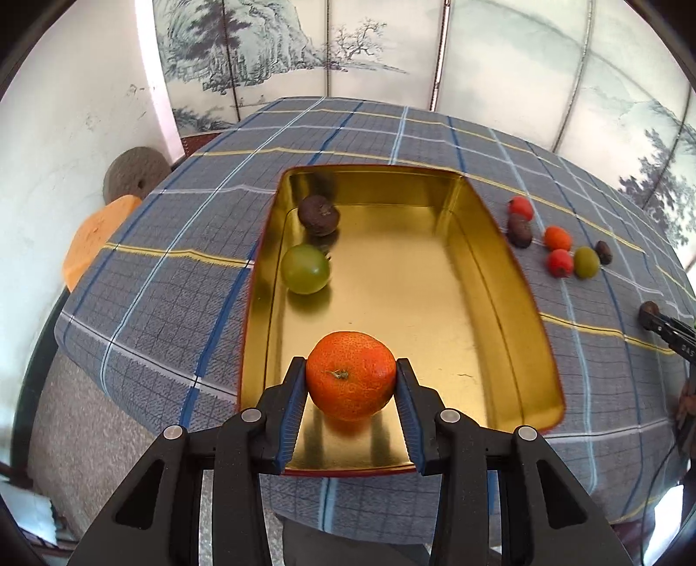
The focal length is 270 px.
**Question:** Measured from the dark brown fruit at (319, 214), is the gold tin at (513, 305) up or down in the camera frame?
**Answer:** Down

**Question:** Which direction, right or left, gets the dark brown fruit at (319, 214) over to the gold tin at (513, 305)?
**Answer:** Right

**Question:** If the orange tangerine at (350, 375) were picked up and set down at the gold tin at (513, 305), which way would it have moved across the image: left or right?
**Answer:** Right

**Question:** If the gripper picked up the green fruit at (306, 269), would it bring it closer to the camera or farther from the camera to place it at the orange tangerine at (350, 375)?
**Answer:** Closer

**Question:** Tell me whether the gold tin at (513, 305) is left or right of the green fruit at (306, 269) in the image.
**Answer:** Right

